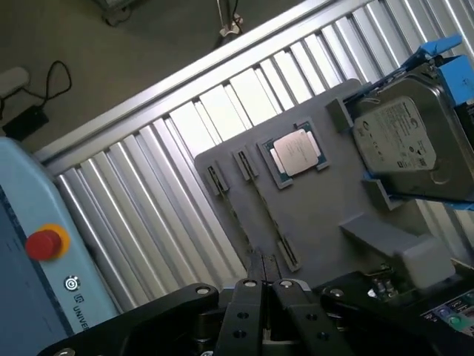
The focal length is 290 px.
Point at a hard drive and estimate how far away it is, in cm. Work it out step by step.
Pixel: (404, 141)
Edge pixels: (393, 77), (439, 198)
Size in the image = √((439 − 393)² + (198 − 77)²) = 129 px
Physical size ≈ 10.2 cm
Depth = focal length × physical size / size in the image = 290 × 10.2 / 129 = 22.9 cm
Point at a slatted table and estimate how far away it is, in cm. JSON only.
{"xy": [245, 96], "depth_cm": 33.7}
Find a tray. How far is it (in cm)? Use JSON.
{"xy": [326, 216], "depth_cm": 33.2}
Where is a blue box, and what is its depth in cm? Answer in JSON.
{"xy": [53, 211], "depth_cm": 30.3}
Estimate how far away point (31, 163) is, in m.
0.306
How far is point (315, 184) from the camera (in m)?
0.331
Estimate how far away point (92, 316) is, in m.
0.308
